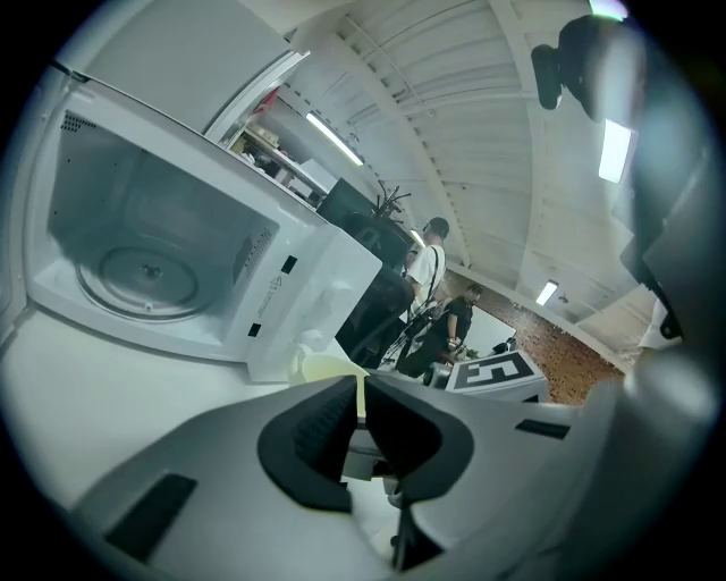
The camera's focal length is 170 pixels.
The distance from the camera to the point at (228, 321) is 0.20 m.
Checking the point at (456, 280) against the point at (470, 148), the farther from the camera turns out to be the point at (456, 280).
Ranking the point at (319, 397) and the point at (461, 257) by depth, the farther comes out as the point at (461, 257).
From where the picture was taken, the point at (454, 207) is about 2.99 m away.
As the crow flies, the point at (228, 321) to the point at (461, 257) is 5.15 m.
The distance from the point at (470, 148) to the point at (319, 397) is 2.73 m.
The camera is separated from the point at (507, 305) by 3.67 m.
